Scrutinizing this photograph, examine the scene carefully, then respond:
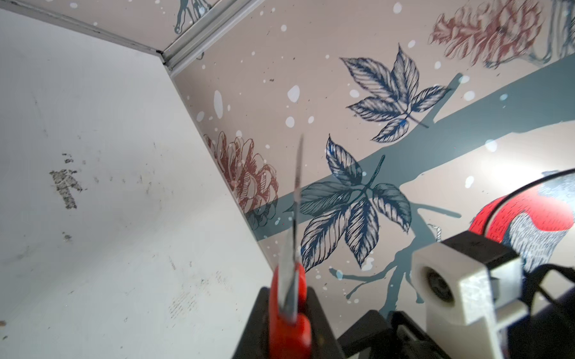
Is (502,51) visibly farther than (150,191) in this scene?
Yes

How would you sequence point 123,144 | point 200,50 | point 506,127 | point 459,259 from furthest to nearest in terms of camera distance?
point 200,50, point 506,127, point 123,144, point 459,259

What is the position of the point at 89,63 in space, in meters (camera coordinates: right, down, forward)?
(-0.310, -0.170, 0.328)

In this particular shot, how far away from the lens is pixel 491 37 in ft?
1.272

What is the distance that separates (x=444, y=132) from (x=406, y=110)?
8.7cm

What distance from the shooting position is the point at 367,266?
1.877 feet

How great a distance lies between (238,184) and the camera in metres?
0.606

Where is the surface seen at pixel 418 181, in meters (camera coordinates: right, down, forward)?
(0.290, 0.002, 0.483)

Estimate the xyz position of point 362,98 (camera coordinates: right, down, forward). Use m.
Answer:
(0.162, -0.166, 0.468)

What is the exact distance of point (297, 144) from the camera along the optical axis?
0.532 meters

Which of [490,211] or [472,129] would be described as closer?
[472,129]

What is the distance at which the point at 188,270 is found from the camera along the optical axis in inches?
13.77

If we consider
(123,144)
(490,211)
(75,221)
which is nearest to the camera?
(75,221)

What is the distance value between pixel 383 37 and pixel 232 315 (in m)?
0.580

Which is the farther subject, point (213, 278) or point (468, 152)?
point (468, 152)

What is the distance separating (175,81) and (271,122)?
0.290 meters

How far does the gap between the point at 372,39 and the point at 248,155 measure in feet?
1.230

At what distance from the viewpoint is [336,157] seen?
0.515m

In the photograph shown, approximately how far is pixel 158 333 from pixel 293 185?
377 mm

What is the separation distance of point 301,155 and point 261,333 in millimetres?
482

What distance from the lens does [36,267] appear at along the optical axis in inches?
8.10

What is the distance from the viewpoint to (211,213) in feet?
1.451

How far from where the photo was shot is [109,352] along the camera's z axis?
230mm
